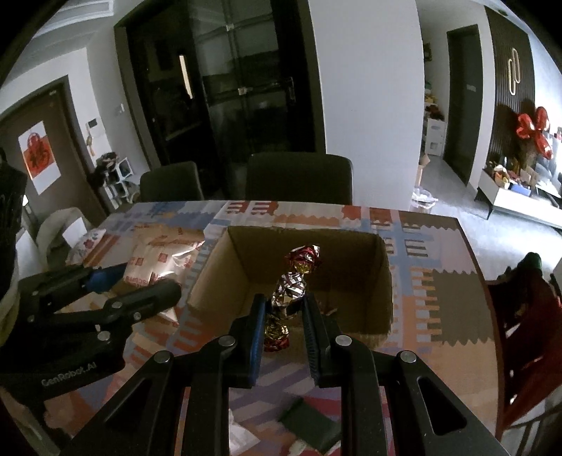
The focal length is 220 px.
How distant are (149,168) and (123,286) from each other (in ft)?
6.685

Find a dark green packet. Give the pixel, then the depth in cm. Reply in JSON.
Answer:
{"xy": [309, 424], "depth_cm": 21.3}

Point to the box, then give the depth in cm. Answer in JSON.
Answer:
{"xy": [351, 291], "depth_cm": 36.0}

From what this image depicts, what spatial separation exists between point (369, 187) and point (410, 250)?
99.3cm

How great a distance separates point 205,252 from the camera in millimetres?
522

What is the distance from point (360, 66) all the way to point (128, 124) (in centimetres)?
187.4

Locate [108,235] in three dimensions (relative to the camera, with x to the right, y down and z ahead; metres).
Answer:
(-0.740, -0.027, 0.692)

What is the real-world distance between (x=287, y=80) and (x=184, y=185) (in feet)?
2.931

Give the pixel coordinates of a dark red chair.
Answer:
(527, 326)

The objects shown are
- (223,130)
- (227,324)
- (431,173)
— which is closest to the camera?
(227,324)

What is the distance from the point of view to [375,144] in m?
1.113

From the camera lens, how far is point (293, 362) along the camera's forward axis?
301 mm

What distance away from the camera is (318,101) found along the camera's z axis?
101.8cm

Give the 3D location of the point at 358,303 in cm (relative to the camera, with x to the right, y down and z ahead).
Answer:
(12.6, 10.6, 34.6)

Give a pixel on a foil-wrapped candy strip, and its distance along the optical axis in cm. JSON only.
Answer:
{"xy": [293, 291], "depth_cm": 11.1}

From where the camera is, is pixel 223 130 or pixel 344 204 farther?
pixel 223 130

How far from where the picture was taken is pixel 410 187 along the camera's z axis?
1.224 metres

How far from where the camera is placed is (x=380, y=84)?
0.851 meters

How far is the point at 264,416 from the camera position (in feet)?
0.784

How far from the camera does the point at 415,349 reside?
0.906 feet

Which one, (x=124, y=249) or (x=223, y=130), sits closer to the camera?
(x=124, y=249)
